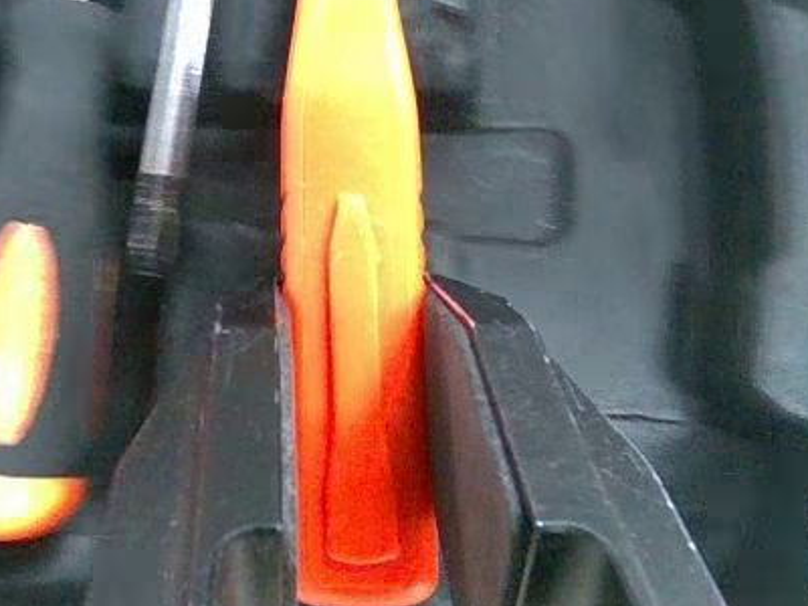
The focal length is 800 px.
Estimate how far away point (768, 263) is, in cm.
10.1
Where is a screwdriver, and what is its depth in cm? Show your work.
Position in the image: (352, 142)
Endpoints: (283, 195), (420, 189)
Span in pixels = √((420 − 283)² + (195 − 189)²) = 137 px
True span ≈ 1.6 cm
Distance = focal length × true span ÷ span in pixels = 800 × 1.6 ÷ 137 = 9.3 cm
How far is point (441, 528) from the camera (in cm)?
8.1
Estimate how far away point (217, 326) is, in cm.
8.3
